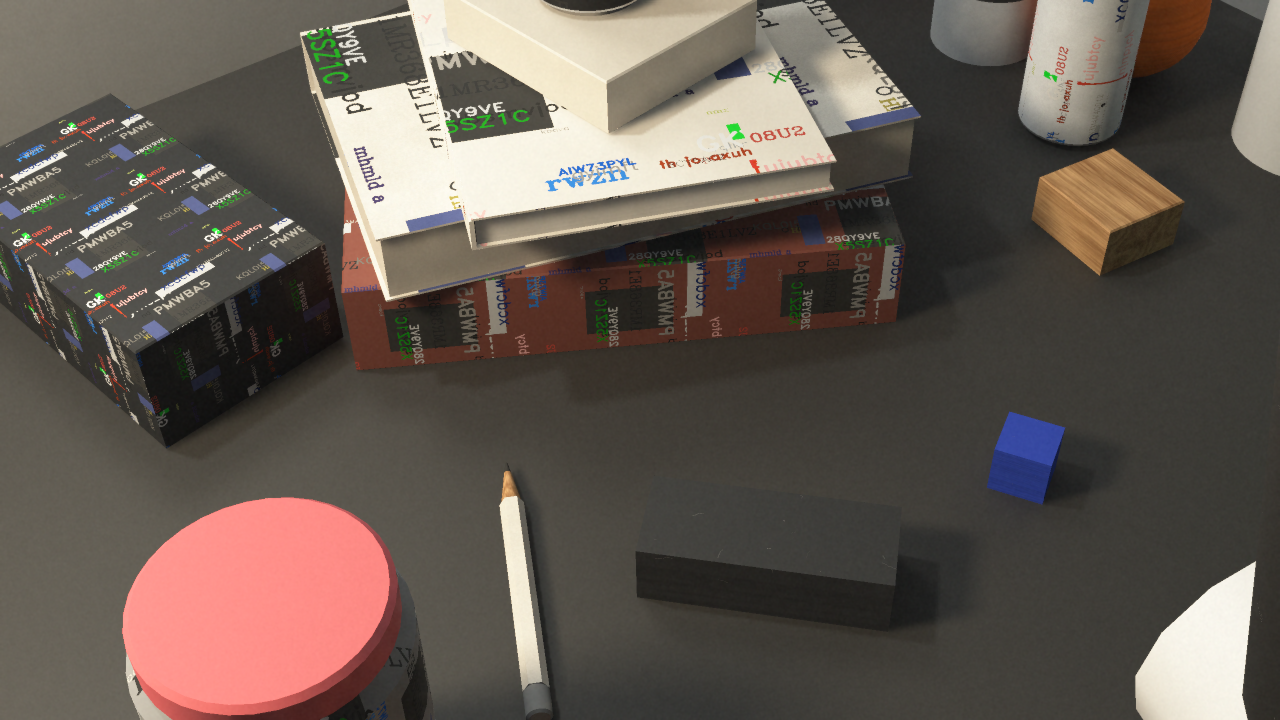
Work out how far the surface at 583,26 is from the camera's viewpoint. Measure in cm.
Approx. 67.9 cm.
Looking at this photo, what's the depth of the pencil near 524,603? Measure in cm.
Approx. 59.8 cm.
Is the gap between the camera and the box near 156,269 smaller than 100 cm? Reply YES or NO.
YES.
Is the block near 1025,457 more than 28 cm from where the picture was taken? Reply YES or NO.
YES.
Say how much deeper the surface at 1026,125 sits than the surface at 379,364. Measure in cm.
Approx. 12.0 cm.
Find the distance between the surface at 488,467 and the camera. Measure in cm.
Approx. 66.1 cm.
